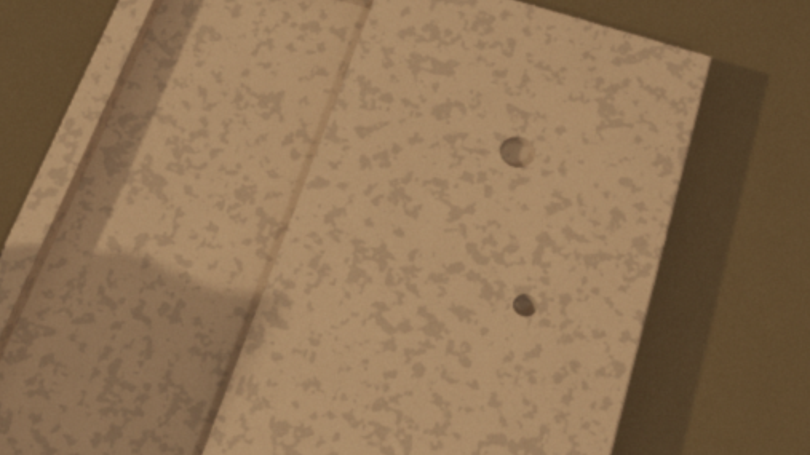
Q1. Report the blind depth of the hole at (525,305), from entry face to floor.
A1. 0.003 m.

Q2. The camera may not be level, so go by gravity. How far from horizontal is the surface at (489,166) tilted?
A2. 0 degrees.

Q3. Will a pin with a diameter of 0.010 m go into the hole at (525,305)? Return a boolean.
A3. False

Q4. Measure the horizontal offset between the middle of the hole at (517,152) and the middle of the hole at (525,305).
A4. 0.036 m.

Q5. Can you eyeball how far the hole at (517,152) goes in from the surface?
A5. 0.003 m.

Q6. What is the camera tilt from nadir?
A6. 26 degrees.

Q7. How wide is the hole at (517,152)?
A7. 0.008 m.

